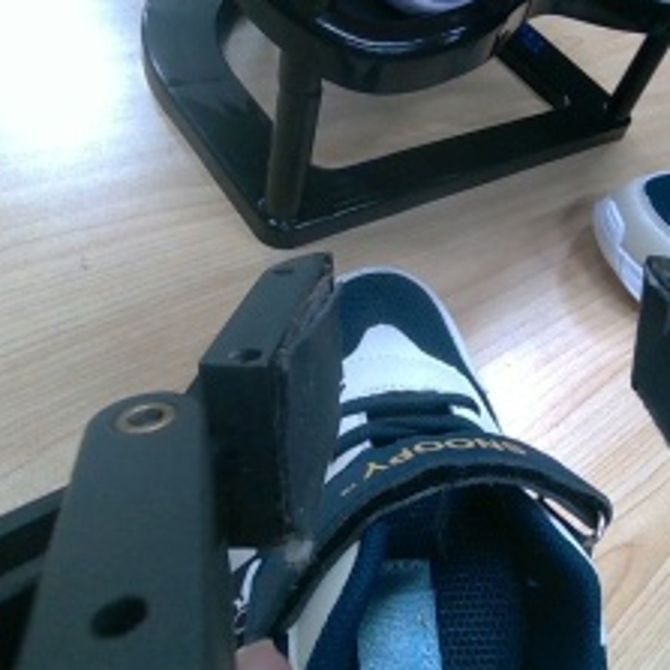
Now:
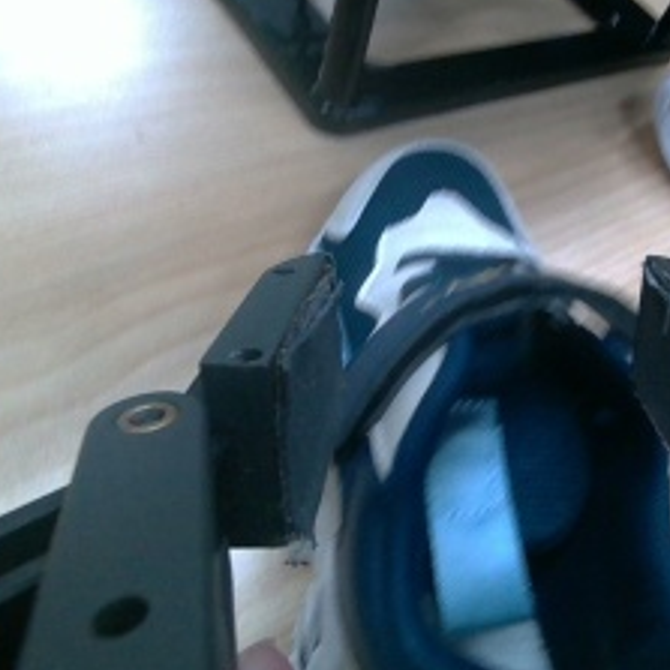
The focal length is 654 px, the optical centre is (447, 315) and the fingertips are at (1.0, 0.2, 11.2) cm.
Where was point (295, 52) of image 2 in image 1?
[242, 163]
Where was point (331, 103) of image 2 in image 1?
[279, 215]
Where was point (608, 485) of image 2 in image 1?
[539, 650]
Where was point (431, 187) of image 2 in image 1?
[368, 323]
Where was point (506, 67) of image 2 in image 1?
[458, 159]
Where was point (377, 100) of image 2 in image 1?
[326, 206]
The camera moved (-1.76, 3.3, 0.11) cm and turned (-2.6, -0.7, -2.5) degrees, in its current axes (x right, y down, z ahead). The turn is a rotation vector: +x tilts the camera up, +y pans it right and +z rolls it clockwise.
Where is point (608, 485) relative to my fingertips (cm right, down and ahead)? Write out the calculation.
Same point in image 1: (539, 650)
Lens distortion: small
With the camera's turn undone = (539, 650) rotated by (2.6, 0.7, 2.5) degrees = (531, 618)
Parallax in y = 618 - 485 = 133 px
Pixels from centre = 618 - 315 = 303 px
Depth = (focal length · move down - pixels from centre · move ahead) / parallax = (654 · 3.3 - 303 · 0.11) / 133 = (2158.2 - 33.33) / 133 = 2124.87 / 133 = 16.0 cm
Right of the camera = (x - centre x) · depth / focal length = (608 - 447) · 16.0 / 654 = 3.9 cm
Down from the camera = (y - centre y) · depth / focal length = (485 - 315) · 16.0 / 654 = 4.2 cm
From the fingertips = (right, down, depth) - fingertips = (3.9, 4.2, 16.0) - (1.0, 0.2, 11.2) = (2.9, 4.0, 4.8) cm
Would closing now pinch that exact spot? no
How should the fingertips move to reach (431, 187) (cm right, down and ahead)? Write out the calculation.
Same point in image 1: (368, 323)
Lens distortion: small
With the camera's turn undone = (368, 323) rotated by (2.6, 0.7, 2.5) degrees = (376, 290)
Parallax in y = 290 - 187 = 103 px
Pixels from centre = 290 - 315 = -25 px
Depth = (focal length · move down - pixels from centre · move ahead) / parallax = (654 · 3.3 - (-25) · 0.11) / 103 = (2158.2 - (-2.75)) / 103 = 2160.95 / 103 = 21.0 cm
Right of the camera = (x - centre x) · depth / focal length = (431 - 447) · 21.0 / 654 = -0.5 cm
Down from the camera = (y - centre y) · depth / focal length = (187 - 315) · 21.0 / 654 = -4.1 cm
From the fingertips = (right, down, depth) - fingertips = (-0.5, -4.1, 21.0) - (1.0, 0.2, 11.2) = (-1.5, -4.3, 9.8) cm
Would closing now pinch that exact spot? no
